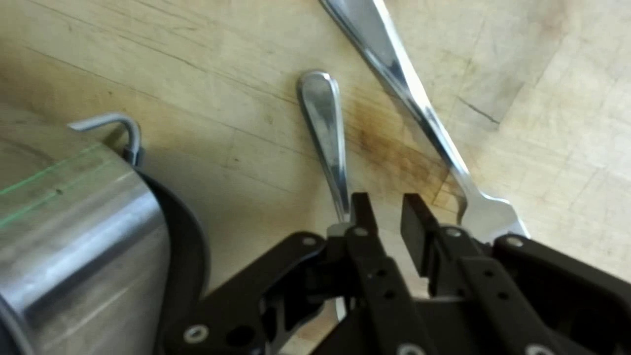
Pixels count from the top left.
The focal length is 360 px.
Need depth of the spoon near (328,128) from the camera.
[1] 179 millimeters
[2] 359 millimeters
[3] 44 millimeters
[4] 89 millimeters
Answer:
[1]
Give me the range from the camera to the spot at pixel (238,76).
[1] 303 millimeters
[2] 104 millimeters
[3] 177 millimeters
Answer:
[3]
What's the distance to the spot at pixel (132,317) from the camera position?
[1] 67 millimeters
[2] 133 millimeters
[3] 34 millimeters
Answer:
[2]
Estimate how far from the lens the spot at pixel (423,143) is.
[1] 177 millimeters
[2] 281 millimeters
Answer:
[1]
